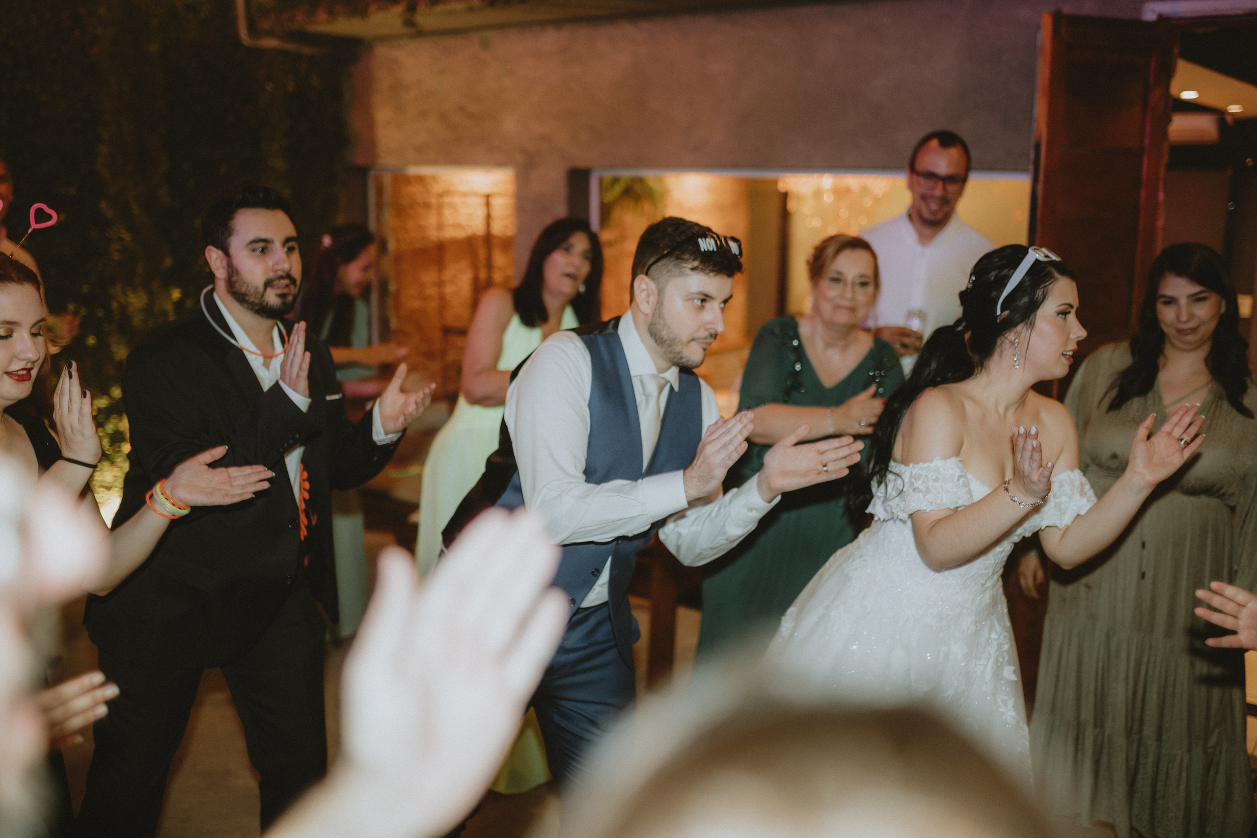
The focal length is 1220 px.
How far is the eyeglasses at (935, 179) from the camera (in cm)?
302.0
